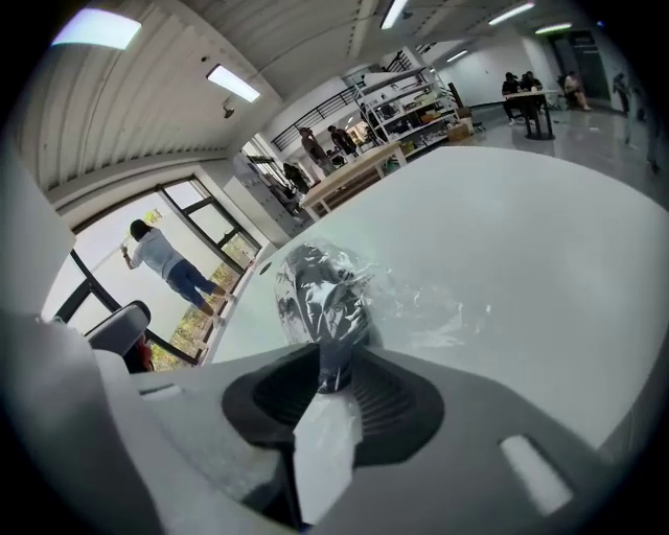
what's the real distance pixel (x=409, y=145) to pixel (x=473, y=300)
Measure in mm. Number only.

3910

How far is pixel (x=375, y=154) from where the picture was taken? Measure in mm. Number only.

1105

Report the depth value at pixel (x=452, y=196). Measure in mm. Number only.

215

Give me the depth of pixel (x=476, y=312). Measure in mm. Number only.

101

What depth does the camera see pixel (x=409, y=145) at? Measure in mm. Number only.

2684

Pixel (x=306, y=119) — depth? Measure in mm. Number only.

4425

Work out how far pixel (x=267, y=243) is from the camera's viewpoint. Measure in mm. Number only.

3095

